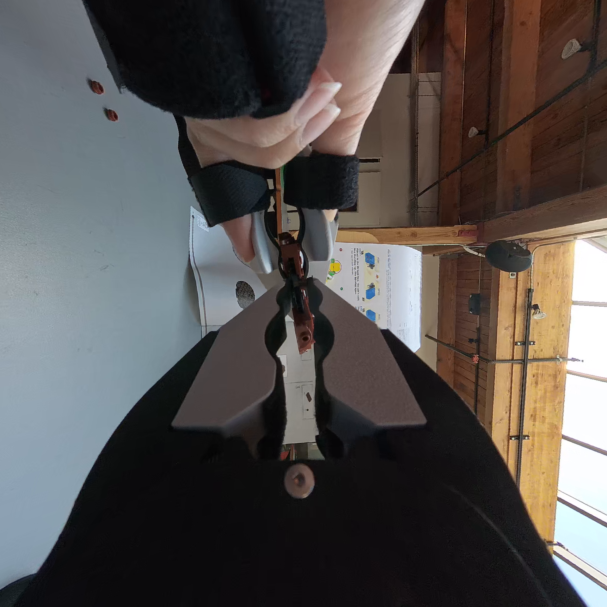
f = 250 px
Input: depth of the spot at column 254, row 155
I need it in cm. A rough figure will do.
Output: approximately 8 cm
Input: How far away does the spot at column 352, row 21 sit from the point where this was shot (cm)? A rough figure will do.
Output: approximately 6 cm
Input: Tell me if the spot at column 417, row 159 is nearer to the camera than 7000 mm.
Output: yep
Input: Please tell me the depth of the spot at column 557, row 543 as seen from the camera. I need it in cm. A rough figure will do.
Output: approximately 321 cm
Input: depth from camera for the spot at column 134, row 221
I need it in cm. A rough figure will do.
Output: approximately 23 cm
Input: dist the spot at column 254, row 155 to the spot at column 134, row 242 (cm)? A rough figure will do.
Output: approximately 20 cm
